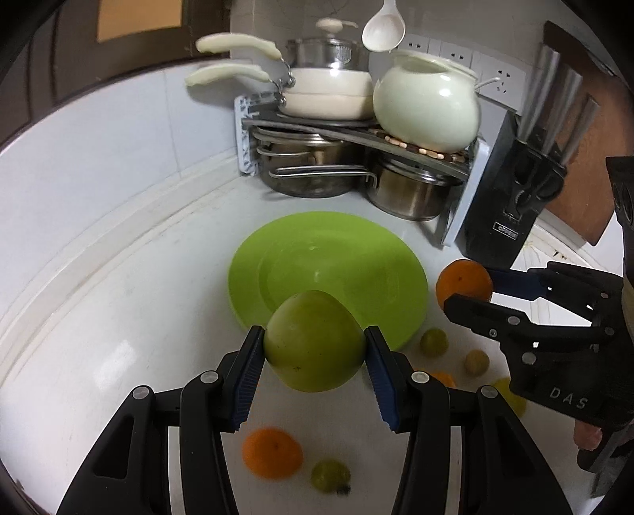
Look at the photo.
Query: Estimate the camera's range to the spot at column 304, row 319. Roughly is fine.
Result: 10 cm
Query: Quick one: depth of the spot at column 397, row 339? Roughly is fine.
Result: 21 cm
Query: Find the distance between the spot at column 492, row 213 and the camera. Roughly is fine.
Result: 27 cm
Query: How far does the spot at column 298, row 128 lie from the point of view of this shot? Roughly is fine.
Result: 32 cm
